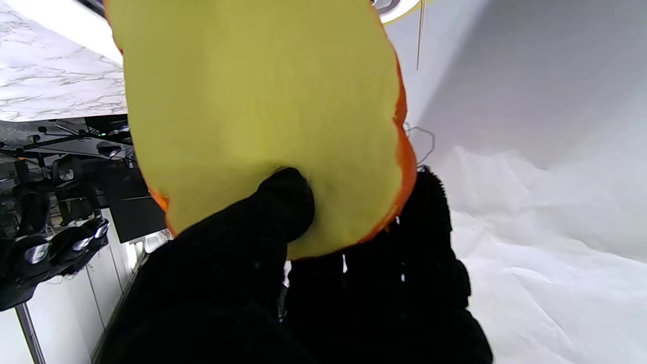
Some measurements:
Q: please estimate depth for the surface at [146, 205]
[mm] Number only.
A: 1218
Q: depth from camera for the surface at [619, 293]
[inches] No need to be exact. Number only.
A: 15
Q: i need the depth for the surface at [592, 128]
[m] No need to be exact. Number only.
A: 0.41
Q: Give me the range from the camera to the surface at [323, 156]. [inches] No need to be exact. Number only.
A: 4
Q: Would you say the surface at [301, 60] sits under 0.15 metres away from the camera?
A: yes
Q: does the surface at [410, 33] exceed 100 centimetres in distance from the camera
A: no
